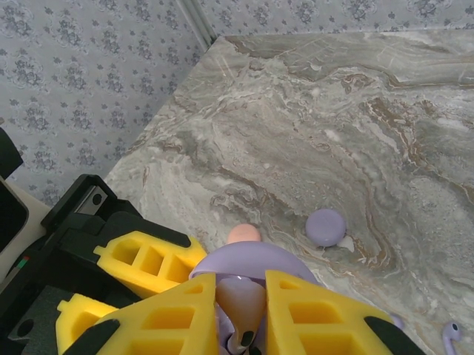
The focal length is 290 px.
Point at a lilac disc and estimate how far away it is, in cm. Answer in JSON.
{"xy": [324, 223], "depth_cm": 36.6}
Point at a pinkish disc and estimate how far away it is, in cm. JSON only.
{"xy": [244, 232], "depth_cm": 40.6}
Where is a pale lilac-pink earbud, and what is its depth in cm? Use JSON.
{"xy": [452, 330], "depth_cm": 27.5}
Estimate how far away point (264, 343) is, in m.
0.091
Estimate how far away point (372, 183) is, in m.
0.389
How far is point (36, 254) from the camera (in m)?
0.122
